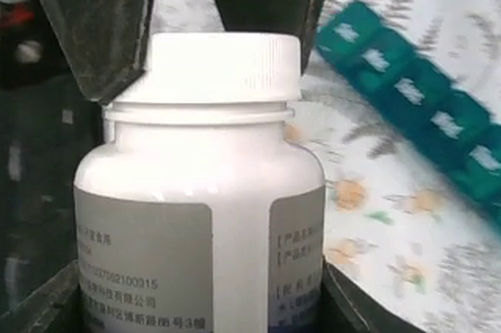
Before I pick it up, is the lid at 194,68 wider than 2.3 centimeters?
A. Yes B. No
B
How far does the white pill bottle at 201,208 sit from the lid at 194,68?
2.3 centimeters
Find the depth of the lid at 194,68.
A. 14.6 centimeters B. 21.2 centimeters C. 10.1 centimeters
C
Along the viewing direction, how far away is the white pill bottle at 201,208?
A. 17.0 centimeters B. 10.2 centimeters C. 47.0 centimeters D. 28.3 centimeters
B
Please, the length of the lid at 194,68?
2.8 centimeters
